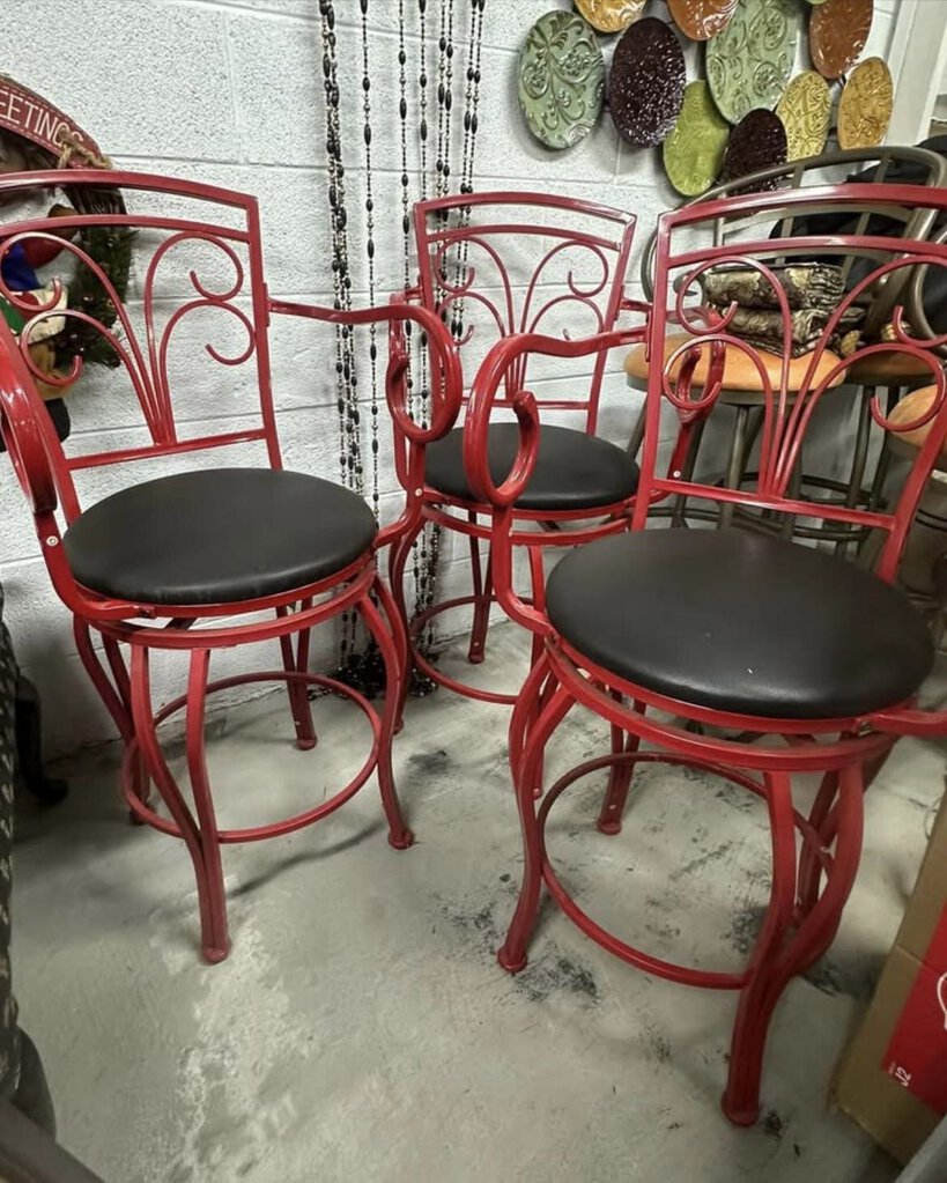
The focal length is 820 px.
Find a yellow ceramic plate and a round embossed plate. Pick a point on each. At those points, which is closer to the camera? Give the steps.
Yellow ceramic plate: pixel (695, 142), depth ≈ 165.1 cm
Round embossed plate: pixel (561, 80), depth ≈ 142.8 cm
Comparison: 142.8 < 165.1
Closer to the camera: round embossed plate
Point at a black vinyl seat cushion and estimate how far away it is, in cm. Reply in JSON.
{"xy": [741, 625], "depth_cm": 81.1}
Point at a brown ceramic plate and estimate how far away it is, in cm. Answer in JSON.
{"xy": [646, 82], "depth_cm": 151.6}
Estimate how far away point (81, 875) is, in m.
1.187
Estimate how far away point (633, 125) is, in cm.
152.1
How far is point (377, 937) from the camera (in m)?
1.110
